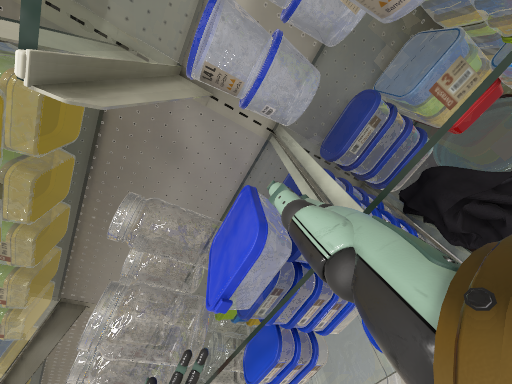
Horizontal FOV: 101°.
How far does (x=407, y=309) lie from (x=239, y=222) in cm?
26.6

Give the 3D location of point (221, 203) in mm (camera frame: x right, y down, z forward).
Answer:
(-106, 35, 644)

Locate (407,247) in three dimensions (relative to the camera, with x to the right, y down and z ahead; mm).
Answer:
(44, 16, 61)

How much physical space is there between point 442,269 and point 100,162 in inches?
26.31

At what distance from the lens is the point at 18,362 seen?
23.95 inches

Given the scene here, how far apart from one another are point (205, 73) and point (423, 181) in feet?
1.639

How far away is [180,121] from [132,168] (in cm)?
18.6

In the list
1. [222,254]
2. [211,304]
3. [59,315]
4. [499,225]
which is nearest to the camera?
[211,304]

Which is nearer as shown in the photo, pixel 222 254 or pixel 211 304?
pixel 211 304

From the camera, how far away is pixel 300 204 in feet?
0.337

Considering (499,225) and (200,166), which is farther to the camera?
(200,166)

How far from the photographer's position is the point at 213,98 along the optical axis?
1.756ft

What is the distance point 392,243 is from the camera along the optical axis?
0.211 ft

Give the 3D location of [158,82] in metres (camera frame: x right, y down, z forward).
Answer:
(-0.134, -0.150, 0.287)

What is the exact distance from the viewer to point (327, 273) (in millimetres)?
75

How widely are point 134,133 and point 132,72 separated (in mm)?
330

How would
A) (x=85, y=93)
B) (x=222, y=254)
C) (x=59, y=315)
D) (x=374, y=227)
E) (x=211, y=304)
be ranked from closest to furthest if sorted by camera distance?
(x=374, y=227) < (x=85, y=93) < (x=211, y=304) < (x=222, y=254) < (x=59, y=315)

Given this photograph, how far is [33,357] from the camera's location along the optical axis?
0.630 meters

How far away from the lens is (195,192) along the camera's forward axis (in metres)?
0.615

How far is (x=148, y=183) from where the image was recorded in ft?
1.915

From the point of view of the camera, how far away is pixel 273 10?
43.0cm

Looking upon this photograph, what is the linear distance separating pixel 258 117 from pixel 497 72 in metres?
0.429

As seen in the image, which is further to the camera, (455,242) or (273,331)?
(273,331)
